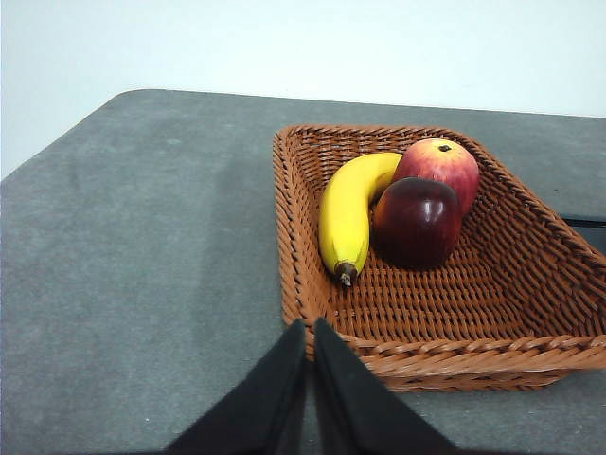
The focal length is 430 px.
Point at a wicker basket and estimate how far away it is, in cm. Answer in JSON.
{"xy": [294, 247], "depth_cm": 24.5}
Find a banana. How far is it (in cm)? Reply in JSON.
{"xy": [347, 210], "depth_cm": 31.4}
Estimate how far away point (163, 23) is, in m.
0.64
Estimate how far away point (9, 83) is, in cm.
67.2
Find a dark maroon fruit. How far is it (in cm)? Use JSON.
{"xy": [417, 221], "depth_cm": 29.8}
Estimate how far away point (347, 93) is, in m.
0.71
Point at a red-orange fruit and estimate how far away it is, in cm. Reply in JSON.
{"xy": [441, 162], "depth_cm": 34.1}
